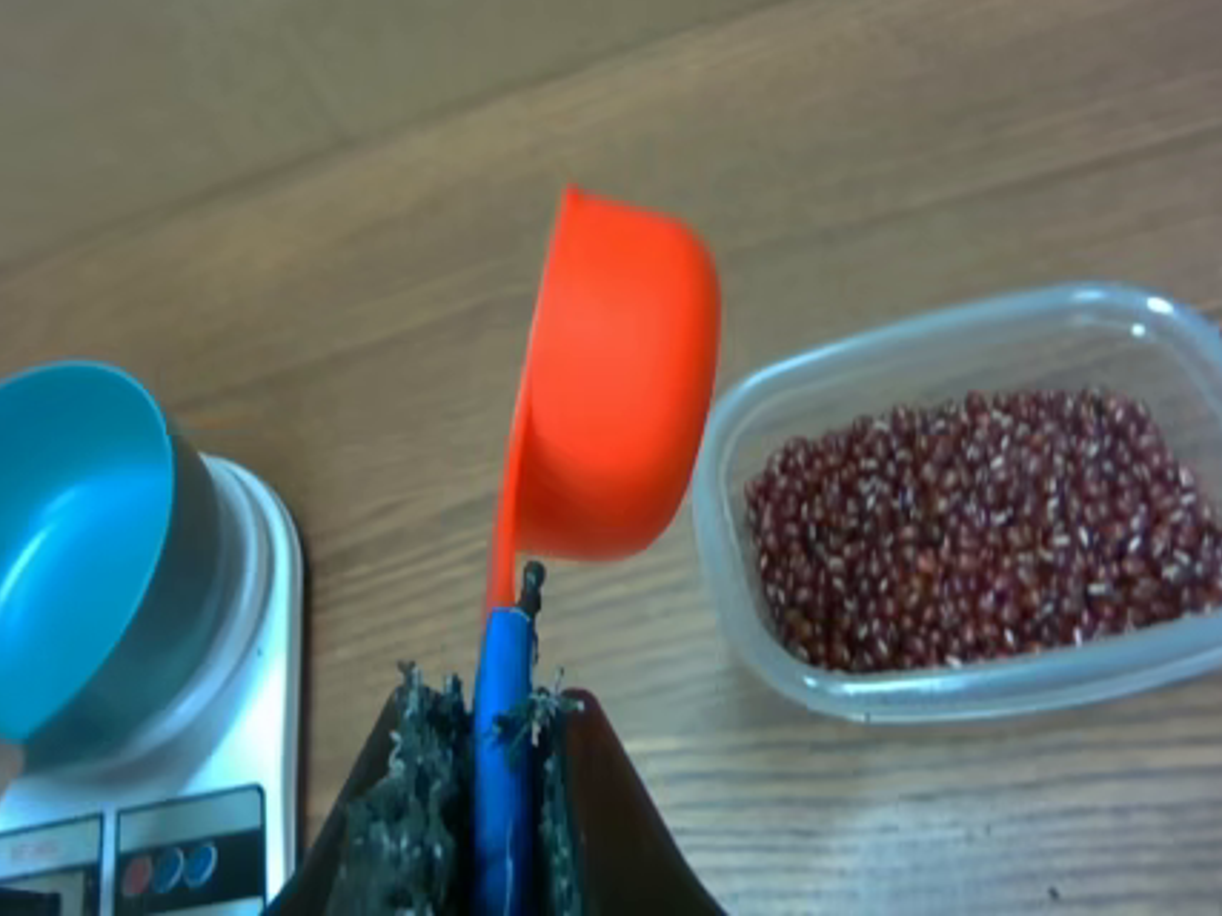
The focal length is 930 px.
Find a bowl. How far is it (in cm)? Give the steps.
Pixel: (1077, 333)
Endpoints: (956, 307), (1056, 707)
Apparent span = sqrt((1056 - 956)^2 + (707 - 307)^2) = 412 px
True span: about 12.2 cm
Distance = focal length * true span / apparent span = 930 * 12.2 / 412 = 27.5 cm
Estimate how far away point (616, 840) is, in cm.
6.3
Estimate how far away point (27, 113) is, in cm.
54.1
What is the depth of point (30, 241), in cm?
62.4
